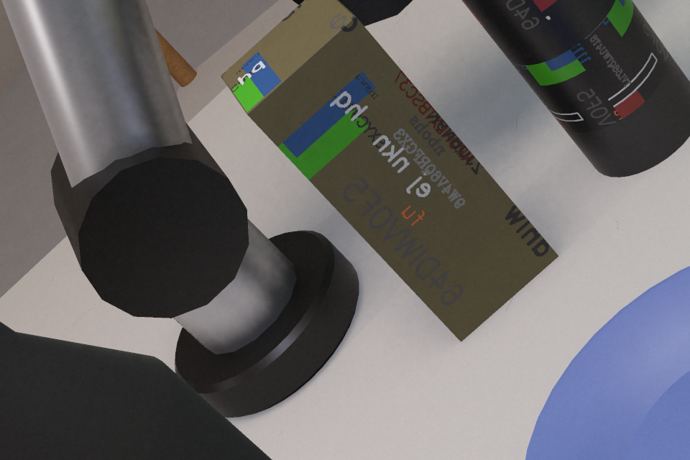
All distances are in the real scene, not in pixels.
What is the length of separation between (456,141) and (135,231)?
0.20 metres

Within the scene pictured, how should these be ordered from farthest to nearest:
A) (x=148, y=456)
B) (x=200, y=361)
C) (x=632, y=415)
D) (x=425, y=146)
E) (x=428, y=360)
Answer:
(x=200, y=361)
(x=428, y=360)
(x=425, y=146)
(x=632, y=415)
(x=148, y=456)

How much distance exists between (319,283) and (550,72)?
0.703 feet

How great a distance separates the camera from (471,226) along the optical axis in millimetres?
833

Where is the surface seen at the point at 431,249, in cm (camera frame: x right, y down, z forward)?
(4.9, 1.1, 83.2)

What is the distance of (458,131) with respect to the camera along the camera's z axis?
102.9 centimetres

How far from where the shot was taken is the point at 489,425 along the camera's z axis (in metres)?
0.80

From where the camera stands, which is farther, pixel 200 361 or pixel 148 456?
pixel 200 361

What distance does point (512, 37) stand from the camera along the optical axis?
2.674ft

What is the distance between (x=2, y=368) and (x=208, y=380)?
1.383 ft

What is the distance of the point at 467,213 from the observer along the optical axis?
2.720 ft

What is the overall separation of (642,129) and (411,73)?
1.054 ft

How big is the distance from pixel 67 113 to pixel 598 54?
1.018 feet

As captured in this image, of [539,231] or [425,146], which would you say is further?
[539,231]

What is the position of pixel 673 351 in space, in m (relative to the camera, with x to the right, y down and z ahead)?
(0.165, 0.061, 0.731)

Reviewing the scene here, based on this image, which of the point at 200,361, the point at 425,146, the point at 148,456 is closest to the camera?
the point at 148,456

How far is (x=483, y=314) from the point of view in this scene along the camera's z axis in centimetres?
85.9

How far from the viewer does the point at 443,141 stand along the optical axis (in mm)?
806

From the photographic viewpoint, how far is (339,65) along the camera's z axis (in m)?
0.77

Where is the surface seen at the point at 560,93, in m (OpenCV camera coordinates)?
(0.123, -0.078, 0.835)

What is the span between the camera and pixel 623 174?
869 mm

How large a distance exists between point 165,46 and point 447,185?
1.13 meters

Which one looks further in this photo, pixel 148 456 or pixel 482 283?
pixel 482 283
